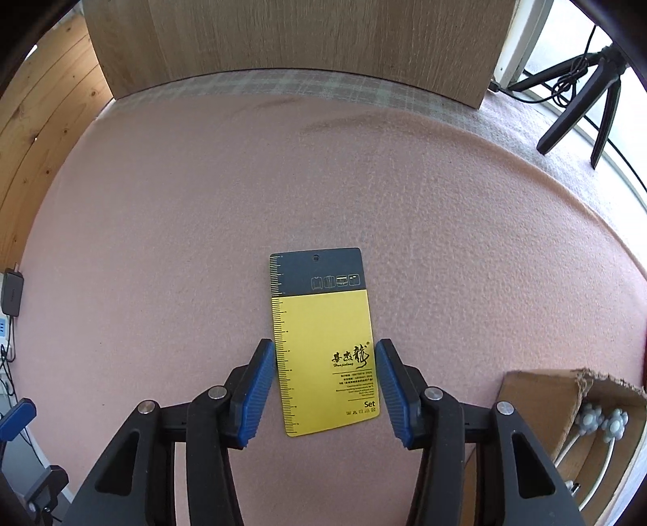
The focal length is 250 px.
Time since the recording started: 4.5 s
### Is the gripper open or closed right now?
The gripper is open, with a gap between its fingertips.

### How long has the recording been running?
It has been running for 4.5 s.

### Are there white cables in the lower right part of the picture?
Yes, there are white cables there.

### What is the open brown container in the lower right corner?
A cardboard box

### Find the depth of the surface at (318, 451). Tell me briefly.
Roughly 110 mm.

